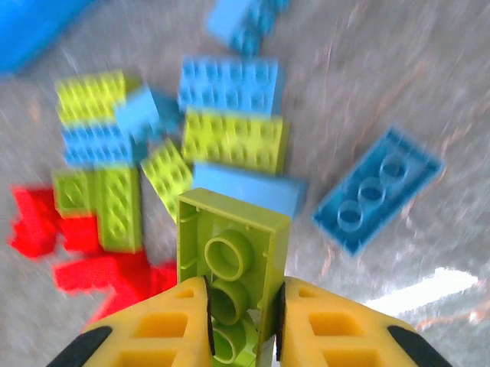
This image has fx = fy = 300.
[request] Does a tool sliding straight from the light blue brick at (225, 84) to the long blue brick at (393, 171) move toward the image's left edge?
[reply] no
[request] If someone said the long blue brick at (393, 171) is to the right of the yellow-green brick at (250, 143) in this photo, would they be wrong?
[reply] no
